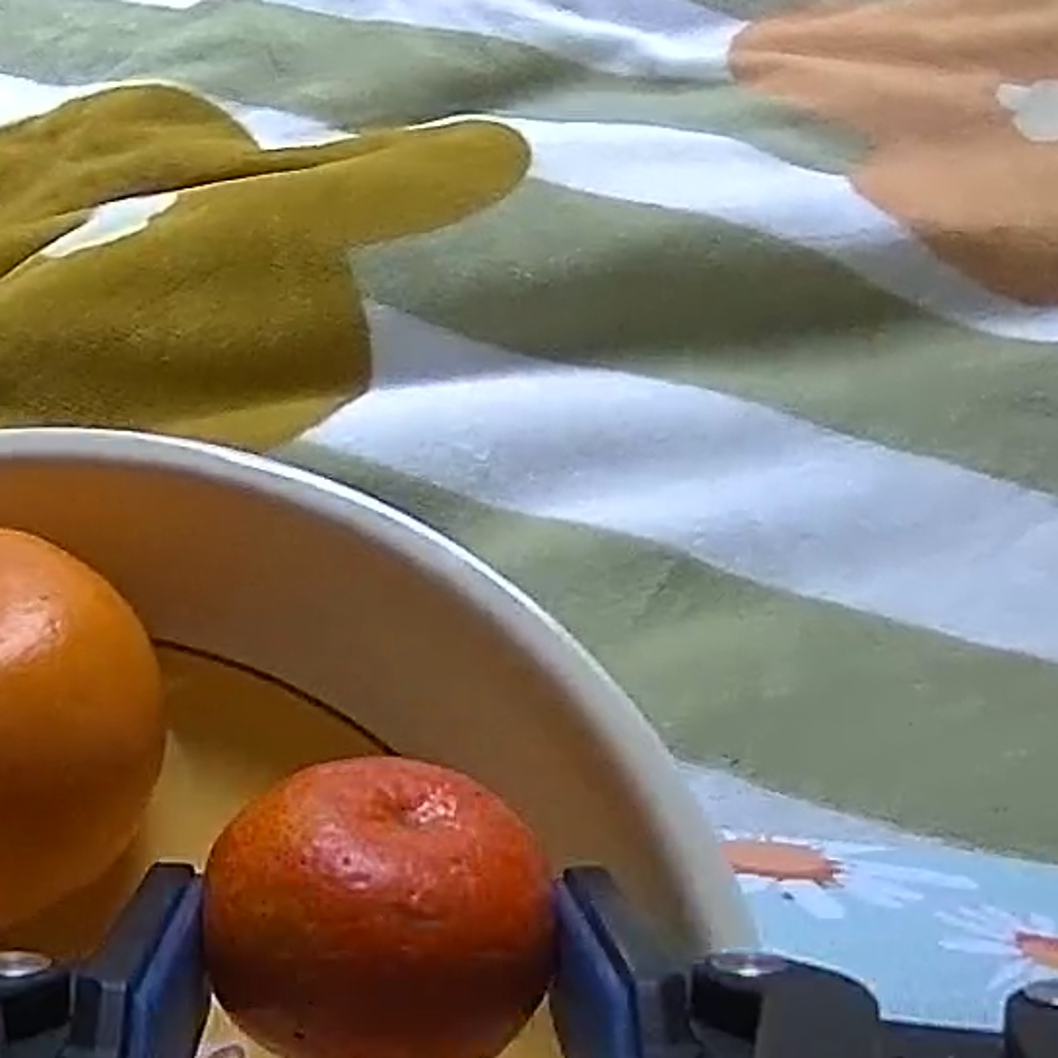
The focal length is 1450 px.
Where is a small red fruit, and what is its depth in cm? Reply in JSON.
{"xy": [373, 901], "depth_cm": 12.9}
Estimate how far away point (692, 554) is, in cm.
45.6
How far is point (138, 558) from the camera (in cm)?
21.3
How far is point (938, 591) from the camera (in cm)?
44.4
